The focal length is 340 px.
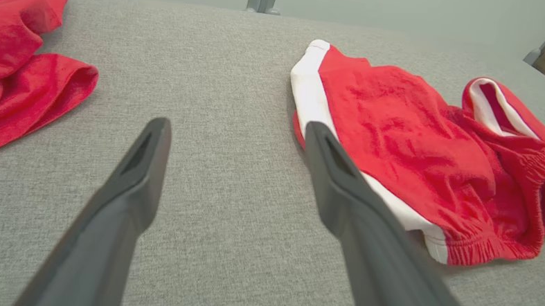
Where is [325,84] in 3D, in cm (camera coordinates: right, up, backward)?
(4.4, 5.7, -28.8)

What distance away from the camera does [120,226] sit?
0.237ft

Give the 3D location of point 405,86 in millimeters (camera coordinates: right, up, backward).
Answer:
(111, 56, -296)

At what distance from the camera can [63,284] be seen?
0.059 m

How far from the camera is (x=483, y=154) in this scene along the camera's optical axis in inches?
10.75

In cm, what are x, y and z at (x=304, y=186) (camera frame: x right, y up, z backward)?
(2.1, -2.3, -24.5)

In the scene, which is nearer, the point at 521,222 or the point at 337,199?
the point at 337,199

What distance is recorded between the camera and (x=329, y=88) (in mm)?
285

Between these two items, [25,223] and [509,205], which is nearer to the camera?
[25,223]

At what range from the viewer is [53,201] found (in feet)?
0.587

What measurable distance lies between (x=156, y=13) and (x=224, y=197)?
0.799 feet

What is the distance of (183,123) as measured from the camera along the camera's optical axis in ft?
0.801

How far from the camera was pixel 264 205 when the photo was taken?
22.5 centimetres

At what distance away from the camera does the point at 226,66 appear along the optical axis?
1.017ft

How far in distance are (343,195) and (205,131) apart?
0.573ft

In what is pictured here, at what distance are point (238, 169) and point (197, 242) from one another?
0.060m

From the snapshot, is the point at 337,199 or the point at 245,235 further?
the point at 245,235

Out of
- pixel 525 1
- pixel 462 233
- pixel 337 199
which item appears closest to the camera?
pixel 337 199

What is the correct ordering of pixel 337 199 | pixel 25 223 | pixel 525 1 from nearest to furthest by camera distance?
1. pixel 337 199
2. pixel 25 223
3. pixel 525 1

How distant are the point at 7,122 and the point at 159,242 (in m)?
0.123

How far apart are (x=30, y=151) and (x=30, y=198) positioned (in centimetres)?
3.3

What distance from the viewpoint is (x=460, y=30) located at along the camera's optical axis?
984mm

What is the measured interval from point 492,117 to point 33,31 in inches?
14.40
